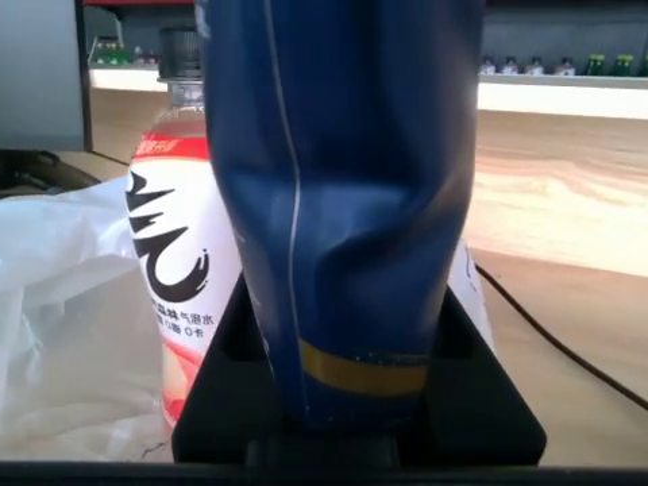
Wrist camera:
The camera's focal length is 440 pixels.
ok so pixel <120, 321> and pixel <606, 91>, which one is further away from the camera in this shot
Pixel <606, 91>

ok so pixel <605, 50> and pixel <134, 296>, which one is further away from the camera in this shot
Pixel <605, 50>

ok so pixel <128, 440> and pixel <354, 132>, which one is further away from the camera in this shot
Pixel <128, 440>

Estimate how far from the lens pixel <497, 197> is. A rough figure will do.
0.45 m

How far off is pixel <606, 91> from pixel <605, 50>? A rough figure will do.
1.53 m

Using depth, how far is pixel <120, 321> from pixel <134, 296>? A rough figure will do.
0.02 m

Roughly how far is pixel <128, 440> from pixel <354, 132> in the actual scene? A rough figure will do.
0.25 m

